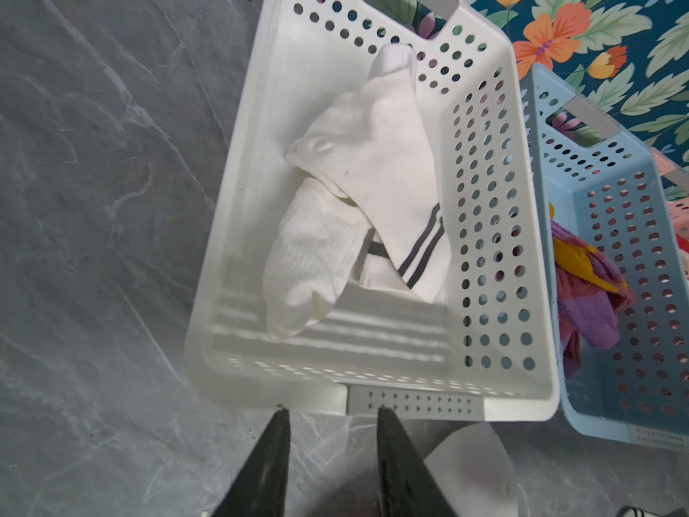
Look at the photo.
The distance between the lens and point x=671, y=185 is 412 mm.
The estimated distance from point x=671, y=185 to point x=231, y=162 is 584 mm.
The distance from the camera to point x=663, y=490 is 336 mm.
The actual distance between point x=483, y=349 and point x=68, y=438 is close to 257 mm.
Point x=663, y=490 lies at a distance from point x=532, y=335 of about 343 mm.
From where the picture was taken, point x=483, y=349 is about 222 mm away.
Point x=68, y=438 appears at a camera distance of 140 mm.
